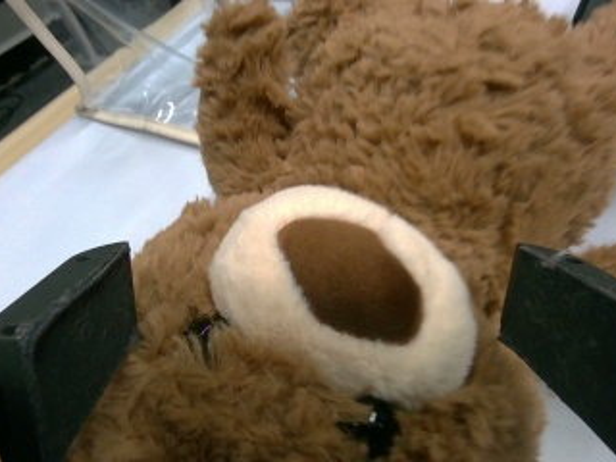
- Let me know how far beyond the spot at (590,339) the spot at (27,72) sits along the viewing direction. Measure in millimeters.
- approximately 1951 mm
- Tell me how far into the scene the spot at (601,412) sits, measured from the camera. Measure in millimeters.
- approximately 74 mm
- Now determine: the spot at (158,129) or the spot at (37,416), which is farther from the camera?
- the spot at (158,129)
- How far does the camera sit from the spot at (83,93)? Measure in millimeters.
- approximately 350 mm
